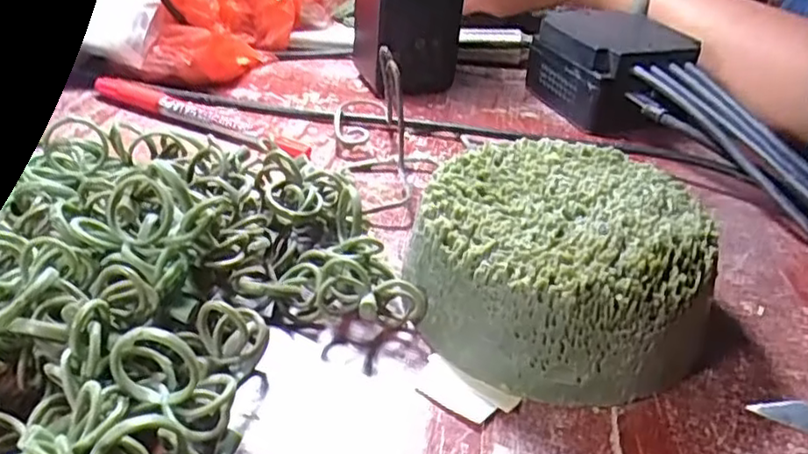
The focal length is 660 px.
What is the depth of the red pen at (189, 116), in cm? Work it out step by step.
Opposite edges: (94, 81), (310, 154)
True size parallel to the image plane ≈ 12.2 cm
Size in pixels = √((310 - 94)² + (154 - 81)²) = 228 px
Depth = focal length · true size / size in pixels = 660 · 12.2 / 228 = 35.3 cm
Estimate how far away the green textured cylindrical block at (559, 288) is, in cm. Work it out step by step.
Opposite edges: (402, 272), (717, 272)
True size parallel to the image plane ≈ 11.3 cm
Size in pixels = 717 - 402 = 315 px
Depth = focal length · true size / size in pixels = 660 · 11.3 / 315 = 23.7 cm
